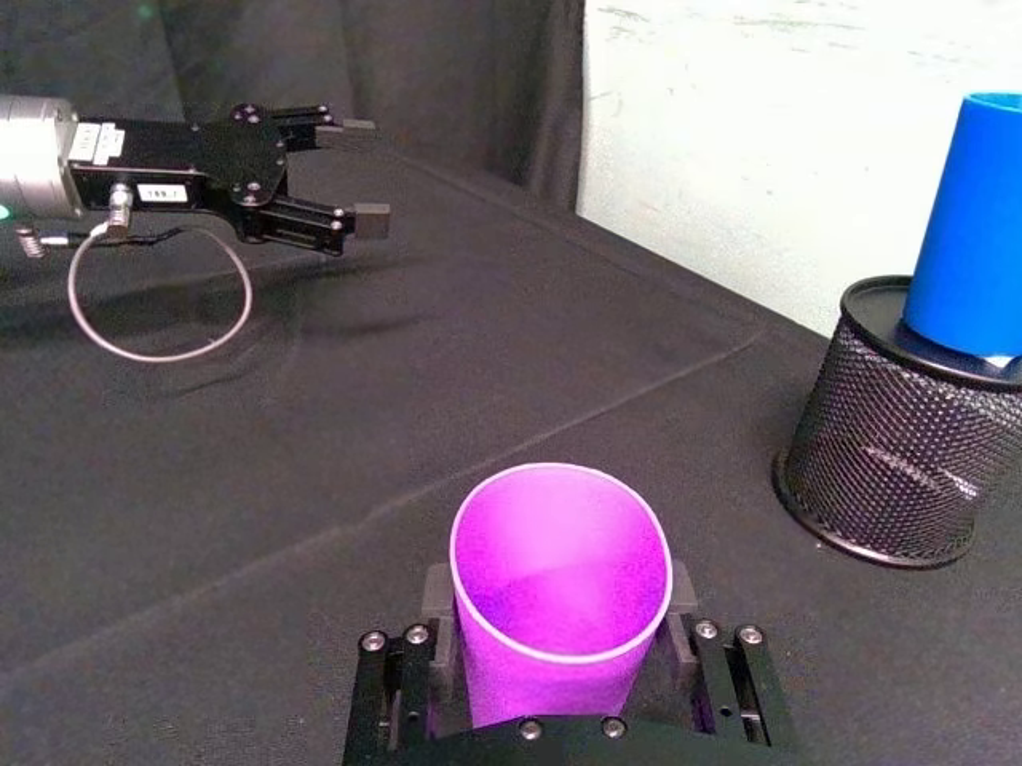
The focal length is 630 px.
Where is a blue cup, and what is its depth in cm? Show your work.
Pixel: (963, 304)
Endpoints: (962, 106), (962, 351)
Apparent size = 351 - 106 = 245 px
Actual size ~ 8.6 cm
Distance = focal length * actual size / apparent size = 630 * 8.6 / 245 = 22.1 cm
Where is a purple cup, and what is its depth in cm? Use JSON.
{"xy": [559, 546], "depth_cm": 17.3}
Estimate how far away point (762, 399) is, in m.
0.368
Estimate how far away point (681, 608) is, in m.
0.147
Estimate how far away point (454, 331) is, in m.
0.418
